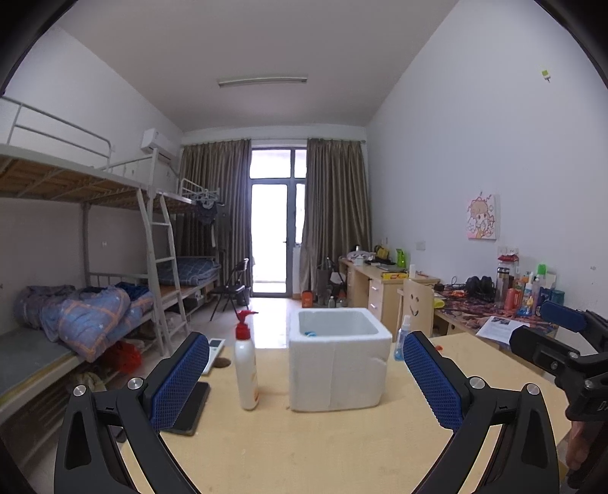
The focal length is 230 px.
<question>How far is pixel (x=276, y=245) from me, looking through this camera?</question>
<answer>approx. 398.3 cm</answer>
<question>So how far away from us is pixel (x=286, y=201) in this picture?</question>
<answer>approx. 390.7 cm</answer>
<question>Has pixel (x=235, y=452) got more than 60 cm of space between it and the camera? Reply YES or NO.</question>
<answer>NO</answer>
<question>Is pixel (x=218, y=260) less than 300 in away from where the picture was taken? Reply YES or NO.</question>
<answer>YES</answer>
